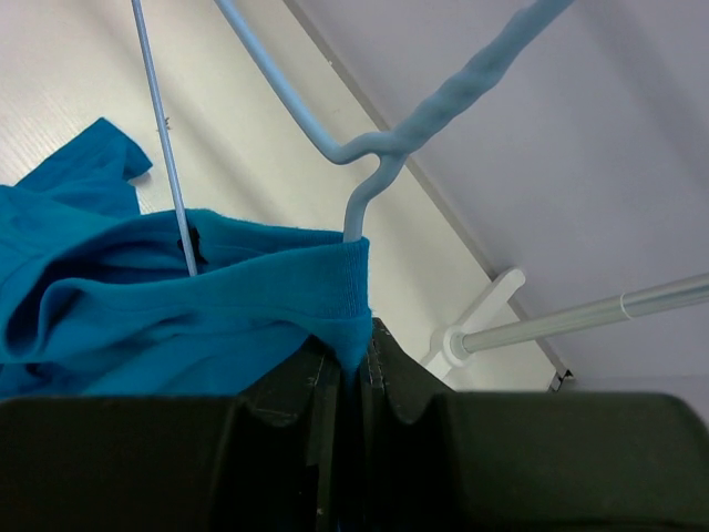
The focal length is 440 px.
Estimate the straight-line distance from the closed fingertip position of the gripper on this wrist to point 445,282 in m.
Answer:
0.50

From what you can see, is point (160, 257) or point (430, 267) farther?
point (430, 267)

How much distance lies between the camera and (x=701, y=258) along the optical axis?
0.50 metres

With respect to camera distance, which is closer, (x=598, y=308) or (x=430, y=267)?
(x=598, y=308)

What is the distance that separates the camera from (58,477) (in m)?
0.03

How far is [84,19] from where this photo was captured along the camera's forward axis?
0.46m

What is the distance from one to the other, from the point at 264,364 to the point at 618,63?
1.590 feet

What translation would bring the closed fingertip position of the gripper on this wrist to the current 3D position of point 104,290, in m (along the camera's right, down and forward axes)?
(-0.102, -0.010, 0.030)

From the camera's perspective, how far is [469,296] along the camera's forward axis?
644mm

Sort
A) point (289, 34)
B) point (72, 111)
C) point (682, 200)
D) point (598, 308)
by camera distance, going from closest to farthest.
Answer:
1. point (598, 308)
2. point (72, 111)
3. point (682, 200)
4. point (289, 34)

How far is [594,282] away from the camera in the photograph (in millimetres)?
606

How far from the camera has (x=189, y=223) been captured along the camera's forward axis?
17.9cm

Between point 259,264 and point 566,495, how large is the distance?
0.10 m

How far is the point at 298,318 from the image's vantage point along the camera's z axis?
4.53 inches

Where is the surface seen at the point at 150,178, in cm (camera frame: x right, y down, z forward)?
(-20.9, -8.9, 45.3)

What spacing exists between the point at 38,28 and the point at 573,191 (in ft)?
2.04

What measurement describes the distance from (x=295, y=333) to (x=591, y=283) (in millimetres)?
599

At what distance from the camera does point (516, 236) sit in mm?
641

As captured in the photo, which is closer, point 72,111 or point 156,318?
point 156,318

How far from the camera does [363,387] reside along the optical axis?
0.09m

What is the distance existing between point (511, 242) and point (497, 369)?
0.622 feet

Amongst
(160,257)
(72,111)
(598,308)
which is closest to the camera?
(160,257)

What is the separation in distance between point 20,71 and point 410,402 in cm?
51.7

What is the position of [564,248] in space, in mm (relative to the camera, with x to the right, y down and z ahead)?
(297, -21, 604)

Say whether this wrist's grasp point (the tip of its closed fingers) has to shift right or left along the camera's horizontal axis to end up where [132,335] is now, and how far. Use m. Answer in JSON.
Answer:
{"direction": "left", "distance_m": 0.092}

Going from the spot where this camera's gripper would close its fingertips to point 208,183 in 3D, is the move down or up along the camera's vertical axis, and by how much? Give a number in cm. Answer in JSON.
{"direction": "up", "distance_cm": 11.0}

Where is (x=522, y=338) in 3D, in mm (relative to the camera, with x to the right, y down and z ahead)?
(189, 82, 479)
